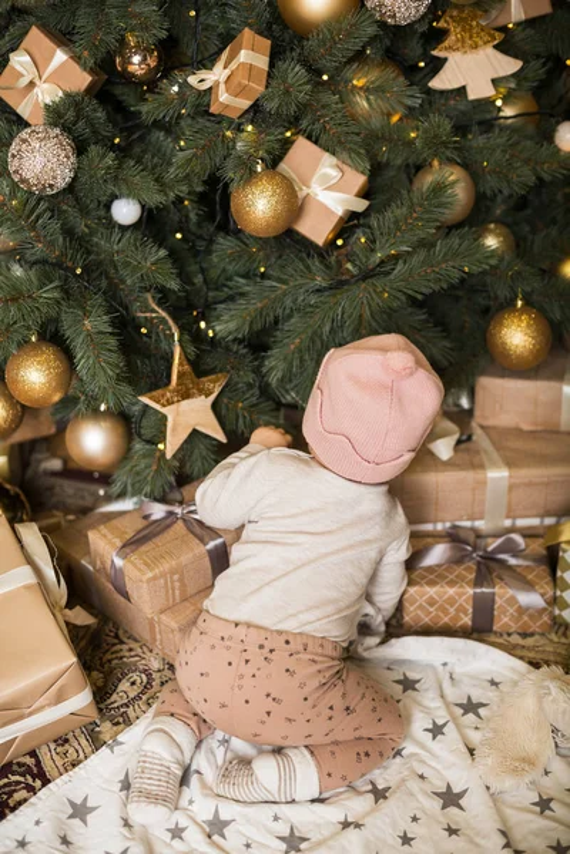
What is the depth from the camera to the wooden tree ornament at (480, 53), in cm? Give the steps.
Opposite edges: (449, 9), (491, 97)
Actual span across the view ≈ 19.3 cm
Span in the image = √((491 - 449)² + (97 - 9)²) = 98 px
Focal length ≈ 740 px
Depth = focal length · actual span / span in the image = 740 · 19.3 / 98 = 145.7 cm
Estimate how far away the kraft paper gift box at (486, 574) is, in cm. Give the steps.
Opposite edges: (407, 583), (554, 584)
Actual span across the view ≈ 30.8 cm
Span in the image = √((554 - 407)² + (584 - 583)²) = 147 px
Depth = focal length · actual span / span in the image = 740 · 30.8 / 147 = 155.0 cm
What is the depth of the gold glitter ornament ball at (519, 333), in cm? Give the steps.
Opposite edges: (498, 312), (541, 364)
Actual span across the view ≈ 14.8 cm
Span in the image = √((541 - 498)² + (364 - 312)²) = 67 px
Depth = focal length · actual span / span in the image = 740 · 14.8 / 67 = 163.5 cm
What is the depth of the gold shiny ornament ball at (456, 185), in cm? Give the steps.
Opposite edges: (424, 167), (466, 218)
Actual span across the view ≈ 13.6 cm
Span in the image = √((466 - 424)² + (218 - 167)²) = 66 px
Depth = focal length · actual span / span in the image = 740 · 13.6 / 66 = 152.5 cm
